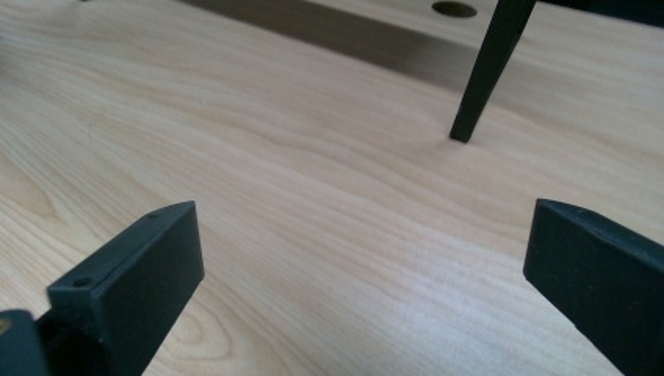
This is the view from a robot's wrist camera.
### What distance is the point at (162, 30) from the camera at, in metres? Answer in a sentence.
The distance between the lens and the point at (162, 30) is 0.290m.

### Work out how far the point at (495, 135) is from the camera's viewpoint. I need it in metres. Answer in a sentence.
From the viewpoint of this photo, the point at (495, 135) is 0.232m away.

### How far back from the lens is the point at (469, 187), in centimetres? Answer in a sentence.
From where the picture was taken, the point at (469, 187) is about 19.9cm away.

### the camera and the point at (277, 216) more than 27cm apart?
no

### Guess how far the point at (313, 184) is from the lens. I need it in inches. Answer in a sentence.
The z-distance from the camera to the point at (313, 184) is 7.5in.

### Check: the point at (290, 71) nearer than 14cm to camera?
no

